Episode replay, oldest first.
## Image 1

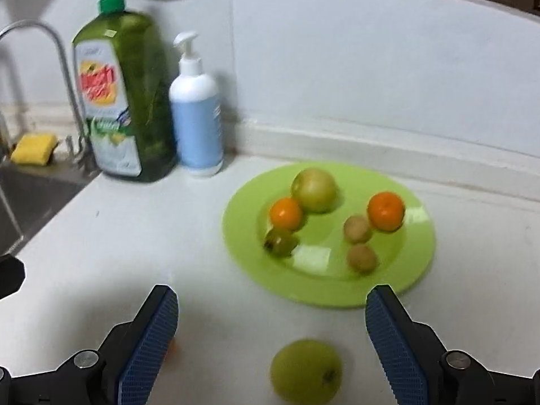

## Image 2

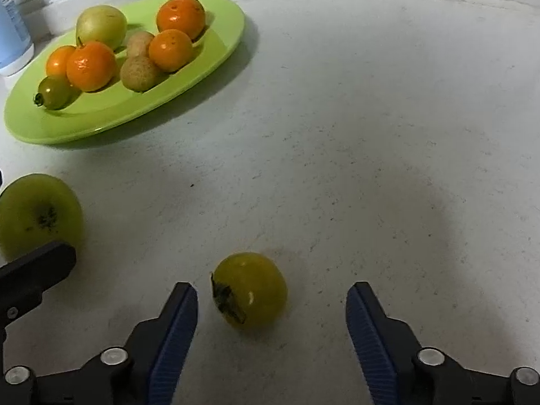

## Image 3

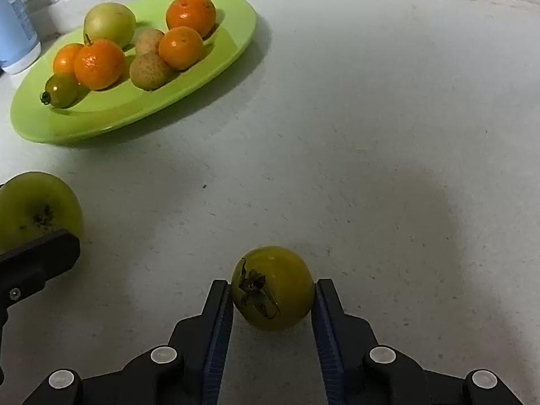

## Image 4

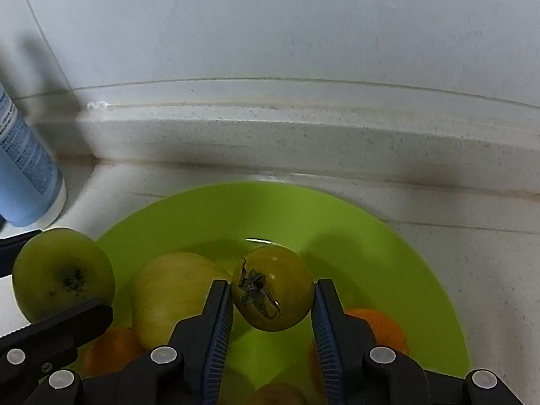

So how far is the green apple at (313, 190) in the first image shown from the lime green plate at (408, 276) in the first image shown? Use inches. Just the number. 5.2
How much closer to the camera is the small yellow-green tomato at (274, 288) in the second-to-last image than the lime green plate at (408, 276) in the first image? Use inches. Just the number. 7.3
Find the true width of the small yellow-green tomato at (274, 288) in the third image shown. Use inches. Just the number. 1.1
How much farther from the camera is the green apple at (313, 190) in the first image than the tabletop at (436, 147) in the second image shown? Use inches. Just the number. 7.1
